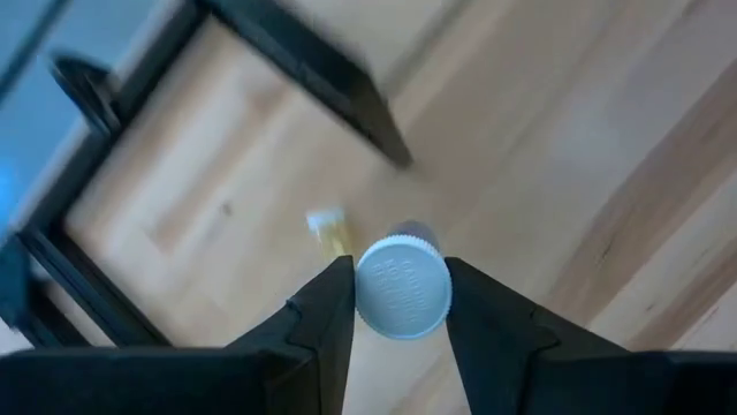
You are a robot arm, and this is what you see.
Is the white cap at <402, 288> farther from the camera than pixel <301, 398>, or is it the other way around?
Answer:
white cap at <402, 288>
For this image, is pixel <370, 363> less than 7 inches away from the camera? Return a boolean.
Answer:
False
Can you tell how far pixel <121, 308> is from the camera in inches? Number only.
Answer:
12.0
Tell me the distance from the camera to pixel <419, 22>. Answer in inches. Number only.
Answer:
10.7
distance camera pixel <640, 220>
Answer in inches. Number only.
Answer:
9.5
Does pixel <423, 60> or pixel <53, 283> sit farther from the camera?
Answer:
pixel <53, 283>
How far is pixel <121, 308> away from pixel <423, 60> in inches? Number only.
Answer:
12.2
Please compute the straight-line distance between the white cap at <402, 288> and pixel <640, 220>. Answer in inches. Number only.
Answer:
8.9
